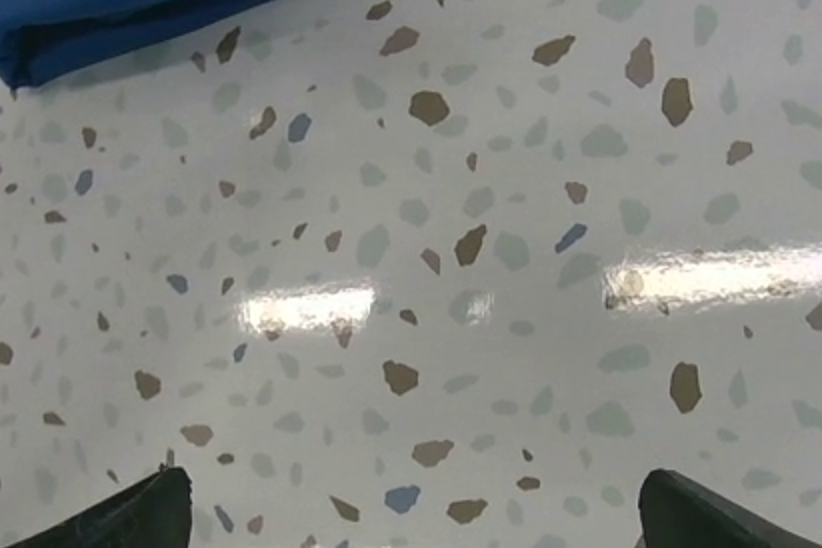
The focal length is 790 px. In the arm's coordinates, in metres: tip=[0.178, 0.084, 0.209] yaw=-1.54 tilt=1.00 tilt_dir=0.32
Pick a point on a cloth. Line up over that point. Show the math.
Cloth: at (67, 11)
Going straight down, the gripper lands at: (610, 466)
Offset right in the image ≈ -0.254 m
Offset up in the image ≈ 0.225 m
Image right, in the arm's axes = (cos(yaw), sin(yaw)) = (cos(-1.54), sin(-1.54)) = (0.031, -1.000)
Image up, in the arm's axes = (-sin(yaw), cos(yaw)) = (1.000, 0.031)
Move = offset right × image right + offset up × image up = -0.254 × (0.031, -1.000) + 0.225 × (1.000, 0.031) = (0.217, 0.261) m
New position = tip + move = (0.178, 0.084) + (0.217, 0.261) = (0.395, 0.345) m
Length of the move = √(0.217² + 0.261²) = 0.339 m
Lined up before moving (within 0.02 m)? 0.339 ≥ 0.02, so no
